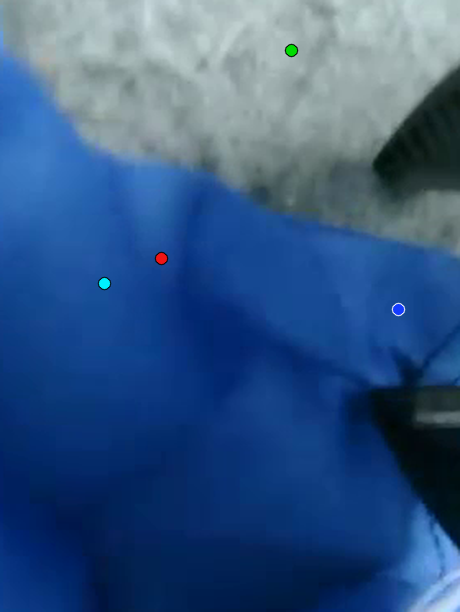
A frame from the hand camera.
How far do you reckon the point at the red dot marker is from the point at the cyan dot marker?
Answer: 1.0cm.
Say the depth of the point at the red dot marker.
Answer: 11.4cm.
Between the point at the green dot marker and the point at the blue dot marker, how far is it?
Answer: 4.7cm.
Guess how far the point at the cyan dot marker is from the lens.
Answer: 11.0cm.
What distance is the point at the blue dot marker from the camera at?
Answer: 12.4cm.
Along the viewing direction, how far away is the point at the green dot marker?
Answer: 12.6cm.
